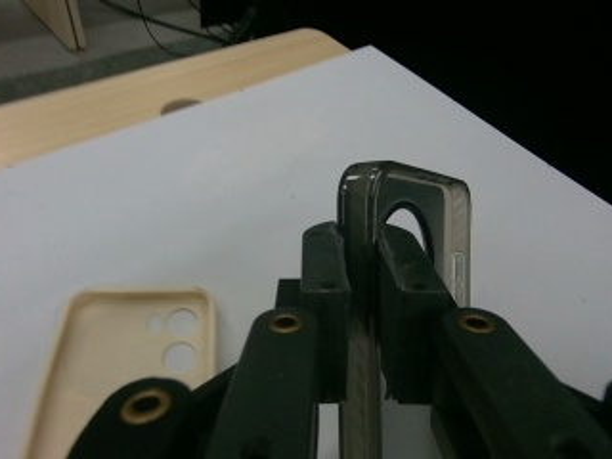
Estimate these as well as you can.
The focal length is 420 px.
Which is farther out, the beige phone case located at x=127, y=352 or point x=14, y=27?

The more distant is point x=14, y=27.

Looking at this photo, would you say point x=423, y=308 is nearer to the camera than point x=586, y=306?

yep

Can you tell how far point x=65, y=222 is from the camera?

Its depth is about 27.4 cm.

